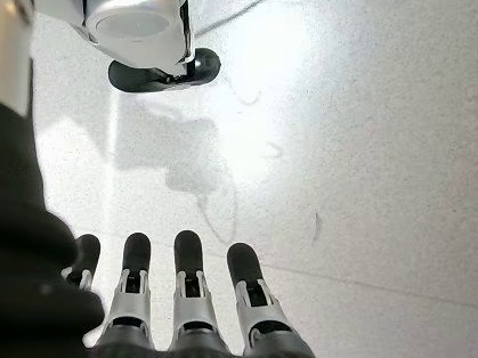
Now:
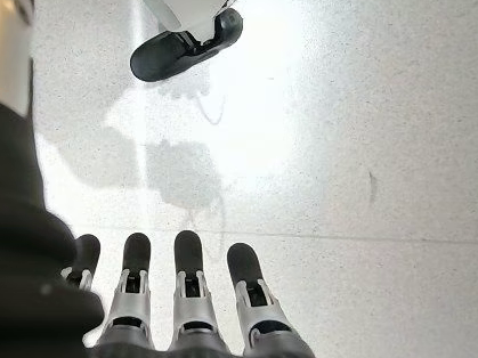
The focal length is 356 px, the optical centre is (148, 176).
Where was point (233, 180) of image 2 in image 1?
[192, 201]
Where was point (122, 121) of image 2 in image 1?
[96, 129]
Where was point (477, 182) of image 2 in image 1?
[413, 238]
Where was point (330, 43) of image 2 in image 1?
[296, 88]
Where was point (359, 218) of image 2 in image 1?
[302, 253]
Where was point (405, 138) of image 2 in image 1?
[353, 187]
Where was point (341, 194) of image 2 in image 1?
[288, 229]
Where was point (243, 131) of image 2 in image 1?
[207, 157]
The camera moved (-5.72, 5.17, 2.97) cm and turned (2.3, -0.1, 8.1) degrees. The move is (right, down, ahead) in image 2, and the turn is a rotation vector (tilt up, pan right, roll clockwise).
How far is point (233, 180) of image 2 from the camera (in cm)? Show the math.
In image 1: (192, 201)
Lens distortion: small
Without the rotation = (192, 201) rotated by (-2.3, 0.1, -8.1) degrees = (197, 209)
Disparity in x = 197 − 233 = -36 px
Pixels from centre = 197 − 148 = 49 px
Depth = (focal length × move right − pixels from centre × move ahead) / disparity = (356 × (-5.72) − 49 × 2.97) / (-36) = (-2036.32 − 145.53) / (-36) = -2181.85 / (-36) = 60.6 cm
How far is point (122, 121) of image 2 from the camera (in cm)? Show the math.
In image 1: (96, 129)
Lens distortion: small
Without the rotation = (96, 129) rotated by (-2.3, 0.1, -8.1) degrees = (92, 151)
Disparity in x = 92 − 122 = -30 px
Pixels from centre = 92 − 148 = -56 px
Depth = (focal length × move right − pixels from centre × move ahead) / disparity = (356 × (-5.72) − (-56) × 2.97) / (-30) = (-2036.32 − (-166.32)) / (-30) = -1870 / (-30) = 62.3 cm
